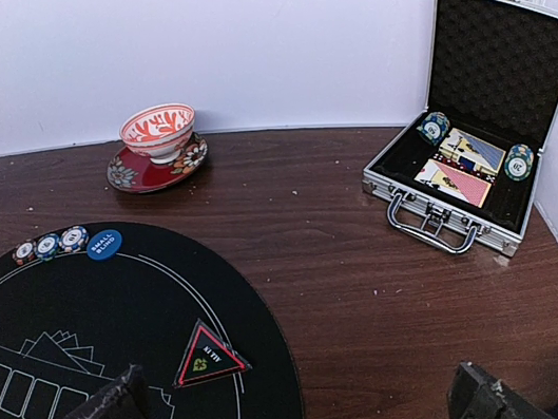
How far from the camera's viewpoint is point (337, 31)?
1.607 ft

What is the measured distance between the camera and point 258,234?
15.90 inches

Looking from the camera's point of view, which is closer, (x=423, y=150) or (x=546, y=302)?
(x=546, y=302)

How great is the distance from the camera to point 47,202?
1.578 ft

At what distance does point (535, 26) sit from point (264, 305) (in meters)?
0.466

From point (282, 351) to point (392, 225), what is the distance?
0.189 m

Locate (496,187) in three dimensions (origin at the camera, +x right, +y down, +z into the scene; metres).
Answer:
(0.282, -0.028, 0.406)

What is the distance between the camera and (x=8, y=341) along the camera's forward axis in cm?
30.1

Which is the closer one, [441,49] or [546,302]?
[546,302]

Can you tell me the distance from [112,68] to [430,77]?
51.9cm

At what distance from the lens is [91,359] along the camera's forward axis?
0.956 ft

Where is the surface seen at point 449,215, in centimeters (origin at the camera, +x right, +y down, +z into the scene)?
(19.1, 0.8, 36.9)

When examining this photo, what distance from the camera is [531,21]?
329mm

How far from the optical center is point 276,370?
28.0cm

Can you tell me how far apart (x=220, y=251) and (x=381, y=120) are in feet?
1.223

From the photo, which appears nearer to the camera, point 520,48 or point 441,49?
point 520,48

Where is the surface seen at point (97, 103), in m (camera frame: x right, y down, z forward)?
(-0.332, -0.189, 0.577)

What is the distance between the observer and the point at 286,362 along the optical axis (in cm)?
28.5

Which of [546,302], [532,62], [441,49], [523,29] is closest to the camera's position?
[546,302]

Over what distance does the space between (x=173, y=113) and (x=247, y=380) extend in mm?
415

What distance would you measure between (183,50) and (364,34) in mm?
284

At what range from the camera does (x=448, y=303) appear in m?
0.313

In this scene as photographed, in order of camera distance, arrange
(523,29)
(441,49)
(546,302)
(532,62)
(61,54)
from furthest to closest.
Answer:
(61,54), (441,49), (532,62), (523,29), (546,302)
